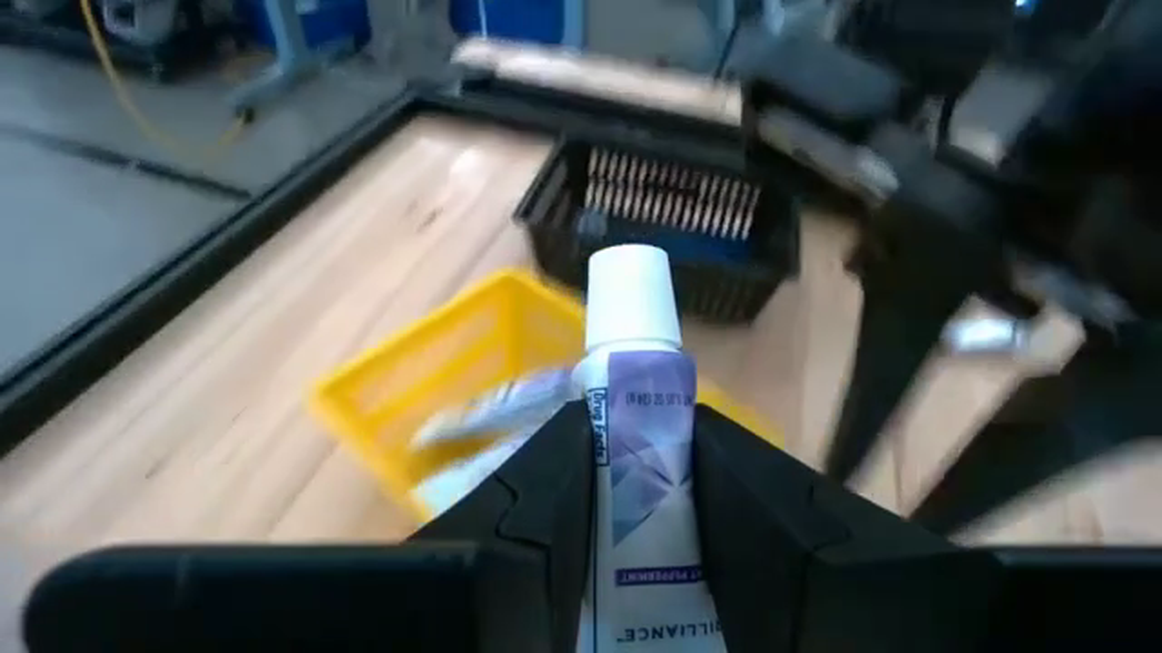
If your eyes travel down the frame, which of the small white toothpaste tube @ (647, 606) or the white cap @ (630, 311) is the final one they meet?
The small white toothpaste tube.
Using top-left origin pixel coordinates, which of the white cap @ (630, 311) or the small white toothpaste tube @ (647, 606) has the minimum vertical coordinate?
The white cap.
